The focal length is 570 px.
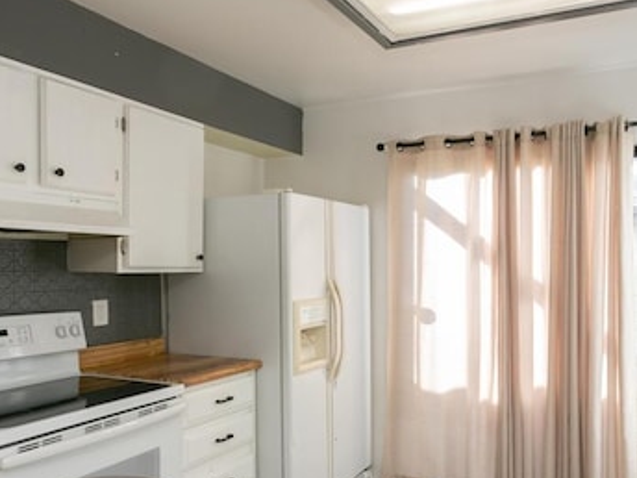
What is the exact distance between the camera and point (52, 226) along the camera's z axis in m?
2.19

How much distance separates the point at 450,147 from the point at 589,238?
97 cm

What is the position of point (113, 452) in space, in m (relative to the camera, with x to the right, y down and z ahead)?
(-0.77, 0.82, 2.16)

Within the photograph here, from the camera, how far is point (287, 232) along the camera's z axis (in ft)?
9.69

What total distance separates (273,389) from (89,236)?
116cm

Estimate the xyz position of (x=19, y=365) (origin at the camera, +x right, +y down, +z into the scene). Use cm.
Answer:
(-125, 54, 245)

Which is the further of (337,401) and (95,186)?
(337,401)

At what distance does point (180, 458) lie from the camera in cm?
249

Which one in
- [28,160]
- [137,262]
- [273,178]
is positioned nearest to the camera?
[28,160]

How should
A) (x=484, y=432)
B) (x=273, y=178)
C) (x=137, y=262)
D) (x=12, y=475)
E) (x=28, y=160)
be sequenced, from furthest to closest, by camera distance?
1. (x=273, y=178)
2. (x=484, y=432)
3. (x=137, y=262)
4. (x=28, y=160)
5. (x=12, y=475)

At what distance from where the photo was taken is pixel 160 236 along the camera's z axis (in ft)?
9.40

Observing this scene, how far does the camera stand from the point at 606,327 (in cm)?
298

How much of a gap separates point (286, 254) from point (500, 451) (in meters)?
1.71

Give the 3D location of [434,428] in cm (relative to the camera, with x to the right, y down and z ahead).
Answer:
(72, 118, 341)

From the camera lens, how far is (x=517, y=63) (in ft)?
10.4

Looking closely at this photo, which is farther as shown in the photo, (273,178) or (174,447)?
(273,178)

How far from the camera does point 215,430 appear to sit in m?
2.72

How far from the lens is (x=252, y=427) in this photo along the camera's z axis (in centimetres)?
297

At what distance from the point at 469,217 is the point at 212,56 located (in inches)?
66.4

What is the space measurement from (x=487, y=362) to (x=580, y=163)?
4.01 ft

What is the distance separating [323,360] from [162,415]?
1094mm

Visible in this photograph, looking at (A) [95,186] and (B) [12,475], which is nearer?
(B) [12,475]

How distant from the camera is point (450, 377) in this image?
338cm
